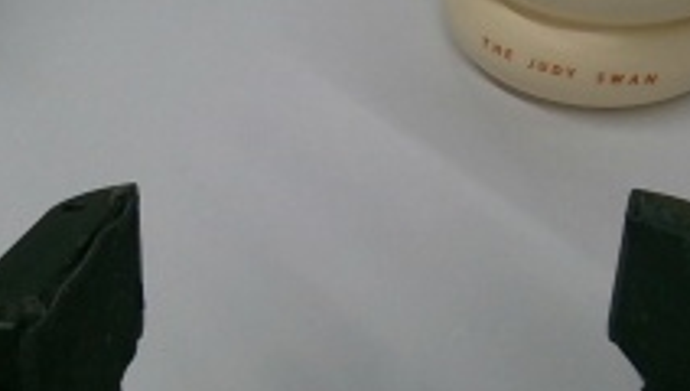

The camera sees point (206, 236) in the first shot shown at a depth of 216 millimeters.
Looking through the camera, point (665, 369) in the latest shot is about 88 millimeters away.
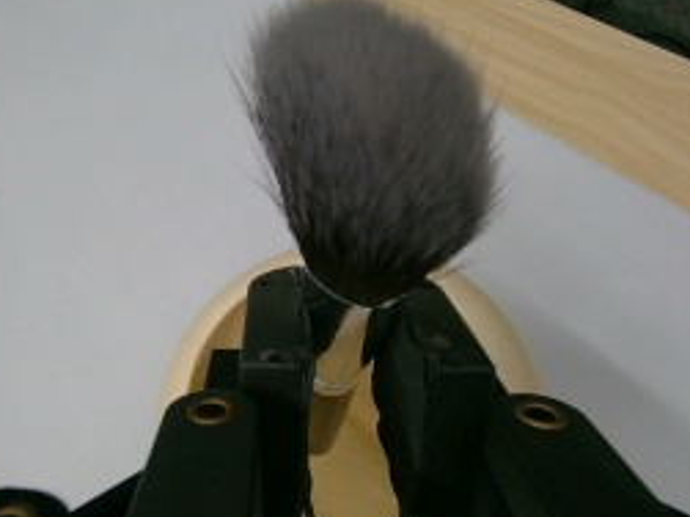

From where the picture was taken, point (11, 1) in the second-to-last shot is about 308 millimeters away.
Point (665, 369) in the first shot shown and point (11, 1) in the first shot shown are 309 millimeters apart.
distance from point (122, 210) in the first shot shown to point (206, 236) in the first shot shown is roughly 126 millimeters
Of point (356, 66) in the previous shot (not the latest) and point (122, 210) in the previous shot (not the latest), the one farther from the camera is point (356, 66) in the previous shot (not the latest).
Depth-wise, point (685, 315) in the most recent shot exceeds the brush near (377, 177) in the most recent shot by 181 millimeters.
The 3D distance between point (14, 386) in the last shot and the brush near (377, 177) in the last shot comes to 270 millimeters.
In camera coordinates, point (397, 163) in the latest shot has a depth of 68 millimeters.
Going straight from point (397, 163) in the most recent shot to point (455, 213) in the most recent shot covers 9 millimeters.
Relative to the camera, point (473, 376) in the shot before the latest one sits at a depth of 181 millimeters.
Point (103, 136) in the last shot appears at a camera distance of 339 millimeters.
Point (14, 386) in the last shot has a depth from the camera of 271 millimeters.
